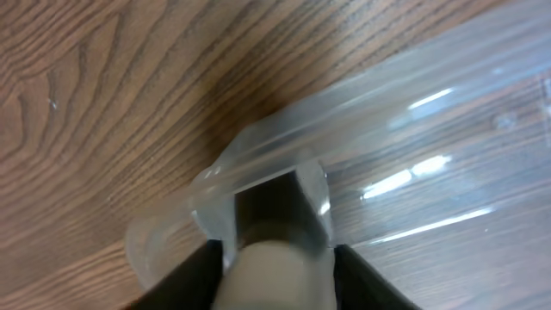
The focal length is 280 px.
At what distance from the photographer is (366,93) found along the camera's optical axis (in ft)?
0.513

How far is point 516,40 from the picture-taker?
13.8 cm

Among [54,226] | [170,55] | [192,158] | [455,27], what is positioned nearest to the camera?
[455,27]

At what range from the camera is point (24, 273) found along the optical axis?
0.829 feet

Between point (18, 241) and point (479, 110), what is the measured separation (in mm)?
358

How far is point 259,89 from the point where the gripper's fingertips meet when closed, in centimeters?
10.0

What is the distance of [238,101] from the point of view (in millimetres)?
167

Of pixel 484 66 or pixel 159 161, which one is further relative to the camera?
pixel 159 161

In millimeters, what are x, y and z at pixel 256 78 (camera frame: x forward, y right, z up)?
(161, -11, 44)

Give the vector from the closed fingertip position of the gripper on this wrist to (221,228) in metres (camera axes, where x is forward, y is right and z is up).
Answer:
(0.106, -0.039, -0.019)

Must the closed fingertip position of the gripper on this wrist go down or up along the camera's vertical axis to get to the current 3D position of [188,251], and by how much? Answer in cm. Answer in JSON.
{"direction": "down", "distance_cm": 4.2}

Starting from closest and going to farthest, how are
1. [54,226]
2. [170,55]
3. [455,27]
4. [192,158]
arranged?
[455,27] → [170,55] → [192,158] → [54,226]

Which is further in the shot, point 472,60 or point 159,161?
point 159,161

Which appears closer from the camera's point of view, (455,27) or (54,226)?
(455,27)

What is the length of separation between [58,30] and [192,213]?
0.139m

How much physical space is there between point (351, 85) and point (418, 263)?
0.139 m

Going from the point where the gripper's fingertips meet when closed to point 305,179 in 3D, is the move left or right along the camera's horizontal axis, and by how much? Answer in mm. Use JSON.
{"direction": "right", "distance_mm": 19}

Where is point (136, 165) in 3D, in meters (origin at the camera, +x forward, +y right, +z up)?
(0.193, -0.097, -0.007)

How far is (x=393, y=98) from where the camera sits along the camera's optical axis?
156mm

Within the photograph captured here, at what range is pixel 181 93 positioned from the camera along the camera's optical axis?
0.555ft

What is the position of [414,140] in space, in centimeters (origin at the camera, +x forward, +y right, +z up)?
(16.4, 8.1, 0.9)

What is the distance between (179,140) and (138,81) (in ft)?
0.141

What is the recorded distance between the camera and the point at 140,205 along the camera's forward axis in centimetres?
20.7

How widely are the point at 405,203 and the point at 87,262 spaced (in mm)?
260

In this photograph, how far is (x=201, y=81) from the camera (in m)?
0.165

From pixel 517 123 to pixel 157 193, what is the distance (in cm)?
23.0

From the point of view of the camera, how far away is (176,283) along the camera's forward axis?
64mm
